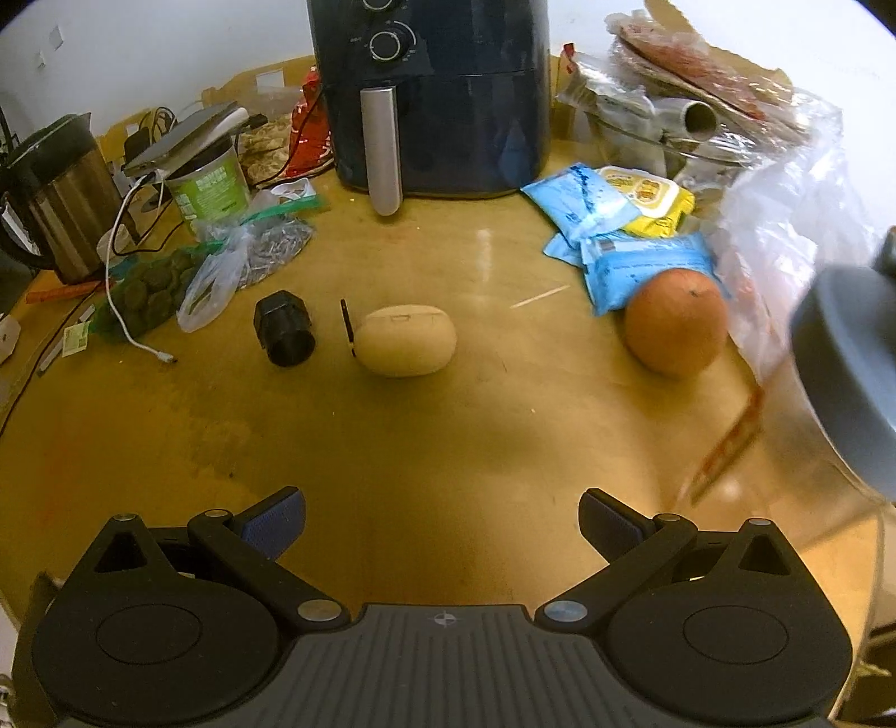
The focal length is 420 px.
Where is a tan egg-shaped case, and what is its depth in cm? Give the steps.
Location: (406, 348)
Opposite edges: (353, 341), (457, 341)
Size in the image = 457 − 353 = 104 px
Physical size ≈ 7.1 cm
Distance = focal length × physical size / size in the image = 420 × 7.1 / 104 = 28.7 cm
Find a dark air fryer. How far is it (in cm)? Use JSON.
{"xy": [432, 96], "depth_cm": 33.5}
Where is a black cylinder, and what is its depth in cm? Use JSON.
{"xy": [283, 328], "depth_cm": 29.1}
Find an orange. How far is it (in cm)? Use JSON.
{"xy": [675, 328], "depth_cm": 24.7}
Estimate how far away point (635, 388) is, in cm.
28.0
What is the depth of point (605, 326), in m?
0.316
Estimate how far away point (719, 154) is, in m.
0.297
